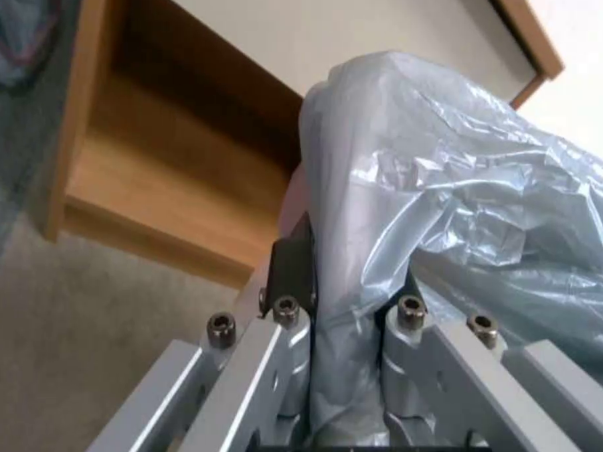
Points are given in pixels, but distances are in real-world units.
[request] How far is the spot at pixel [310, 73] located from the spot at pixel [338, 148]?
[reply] Roughly 215mm.
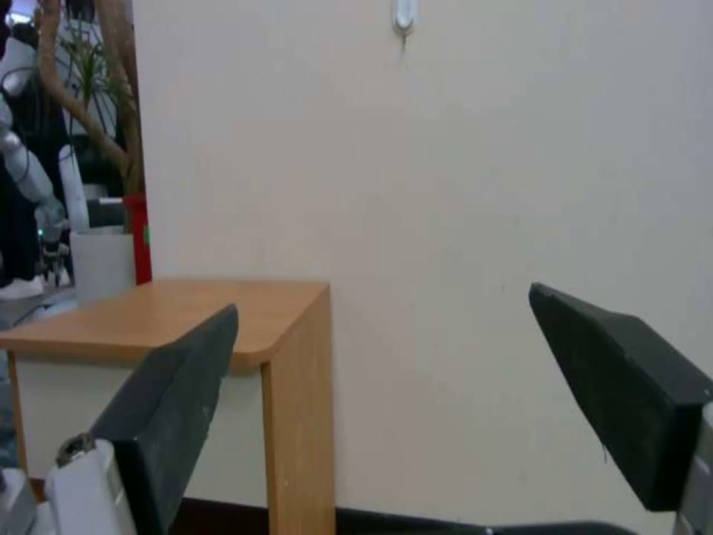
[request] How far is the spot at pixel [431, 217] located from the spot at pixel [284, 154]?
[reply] Roughly 317mm.
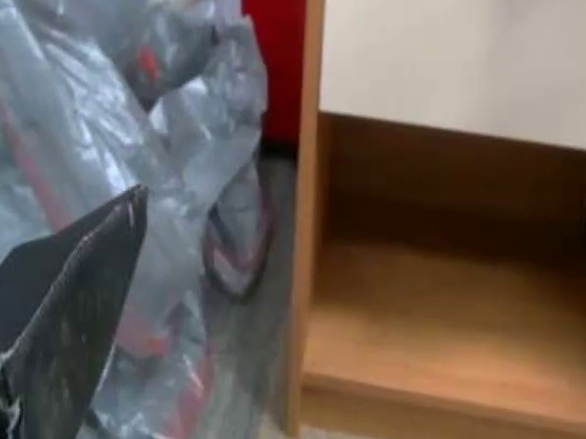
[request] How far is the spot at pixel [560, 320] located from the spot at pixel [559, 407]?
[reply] Roughly 110mm.
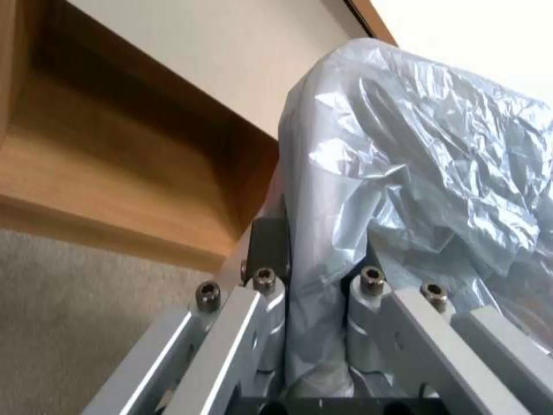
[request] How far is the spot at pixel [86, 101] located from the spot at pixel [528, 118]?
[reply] Roughly 566mm.
